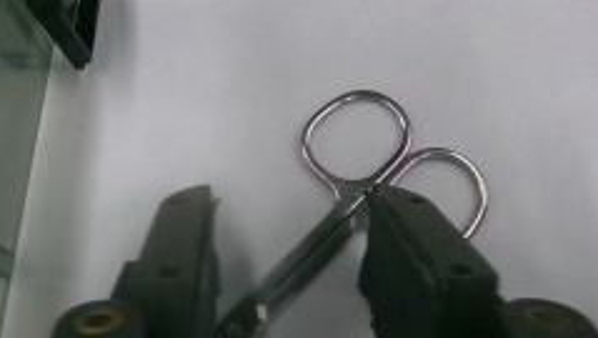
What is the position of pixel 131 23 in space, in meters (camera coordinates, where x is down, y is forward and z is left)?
(-0.036, 0.132, 0.041)

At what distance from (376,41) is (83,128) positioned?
0.239 ft

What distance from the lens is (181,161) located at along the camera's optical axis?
0.390 feet

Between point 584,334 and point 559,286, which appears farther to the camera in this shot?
point 559,286

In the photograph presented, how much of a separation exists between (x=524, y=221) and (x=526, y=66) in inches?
1.58

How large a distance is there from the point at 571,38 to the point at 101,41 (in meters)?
0.116

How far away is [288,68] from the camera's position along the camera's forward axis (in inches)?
5.17

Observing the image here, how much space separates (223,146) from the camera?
4.78 inches

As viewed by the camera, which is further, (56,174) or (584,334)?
(56,174)

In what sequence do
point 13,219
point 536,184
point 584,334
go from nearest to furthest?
point 584,334 < point 13,219 < point 536,184

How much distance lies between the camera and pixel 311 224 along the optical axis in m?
0.116

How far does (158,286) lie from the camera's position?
68 mm

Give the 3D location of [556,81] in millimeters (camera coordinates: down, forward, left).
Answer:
(-21, 138, -61)

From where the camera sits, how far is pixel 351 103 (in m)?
0.129

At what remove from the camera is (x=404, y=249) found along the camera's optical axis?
0.257ft

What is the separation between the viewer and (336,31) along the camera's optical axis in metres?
0.137

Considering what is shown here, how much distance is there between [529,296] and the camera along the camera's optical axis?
0.116 meters

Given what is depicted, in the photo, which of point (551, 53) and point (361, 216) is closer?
point (361, 216)

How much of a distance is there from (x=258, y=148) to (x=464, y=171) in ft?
0.151

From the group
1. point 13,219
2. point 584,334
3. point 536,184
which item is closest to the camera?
point 584,334

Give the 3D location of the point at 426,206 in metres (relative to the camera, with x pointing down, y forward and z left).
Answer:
(0.006, 0.088, -0.020)

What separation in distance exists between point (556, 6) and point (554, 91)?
0.026m

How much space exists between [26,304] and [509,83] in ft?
0.391
